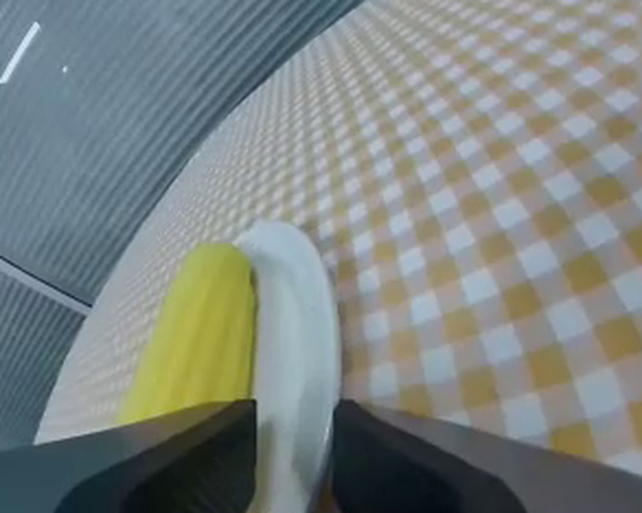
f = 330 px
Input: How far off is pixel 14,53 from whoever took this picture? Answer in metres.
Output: The camera is 0.386 m from pixel 14,53.
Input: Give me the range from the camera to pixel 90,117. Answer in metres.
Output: It's about 0.504 m away.
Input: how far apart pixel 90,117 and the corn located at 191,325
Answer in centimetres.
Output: Straight line: 59.7 cm.
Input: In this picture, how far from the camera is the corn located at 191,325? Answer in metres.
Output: Close to 0.137 m.
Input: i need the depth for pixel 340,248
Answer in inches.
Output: Approximately 6.2 in.
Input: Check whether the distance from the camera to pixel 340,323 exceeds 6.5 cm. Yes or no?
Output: Yes
